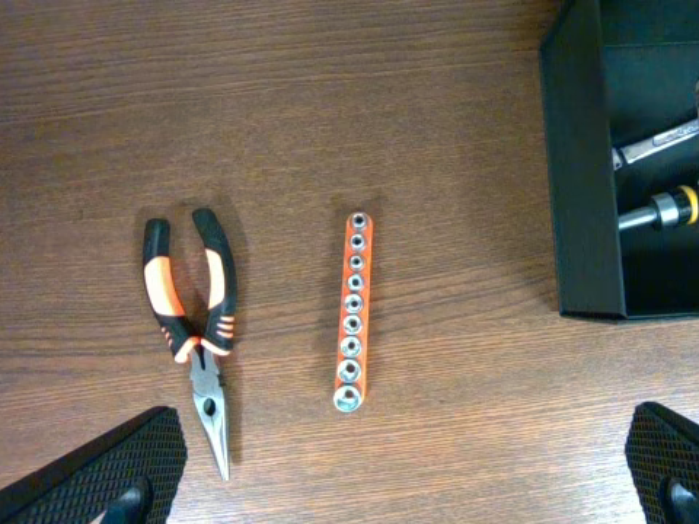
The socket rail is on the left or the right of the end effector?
Left.
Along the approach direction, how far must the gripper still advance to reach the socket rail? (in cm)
Roughly 17.1 centimeters.
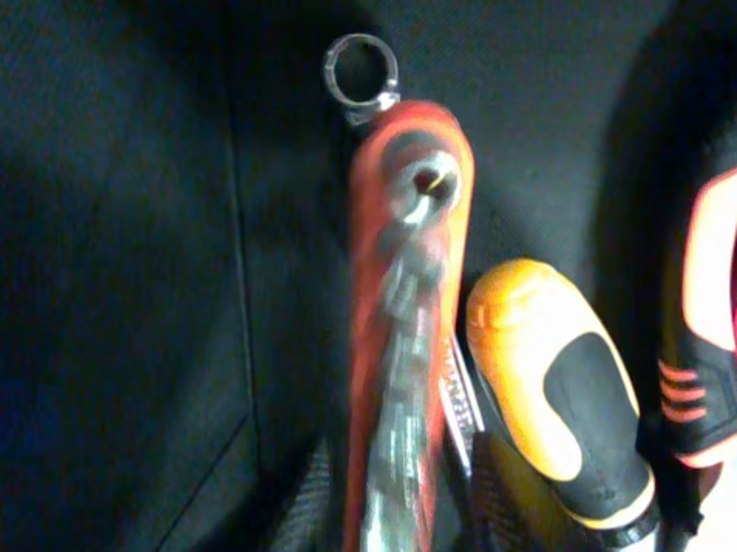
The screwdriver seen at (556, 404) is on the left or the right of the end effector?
Right.
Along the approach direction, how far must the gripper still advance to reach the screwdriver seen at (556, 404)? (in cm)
Roughly 0.9 centimeters.
